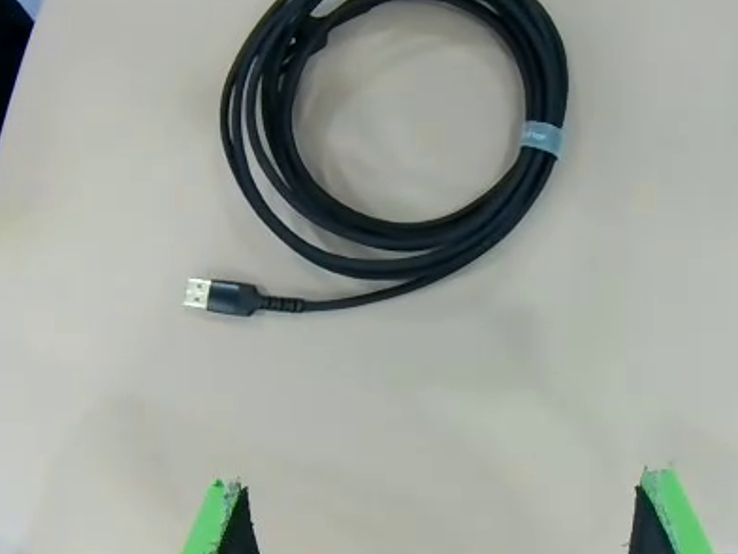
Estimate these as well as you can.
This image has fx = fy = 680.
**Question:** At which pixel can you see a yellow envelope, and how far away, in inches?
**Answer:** Not visible

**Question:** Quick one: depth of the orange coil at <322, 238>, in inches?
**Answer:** Orange coil not found

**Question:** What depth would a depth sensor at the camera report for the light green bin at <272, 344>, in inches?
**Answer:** Light green bin not found

**Question:** Can the camera see the coil right now?
**Answer:** Yes

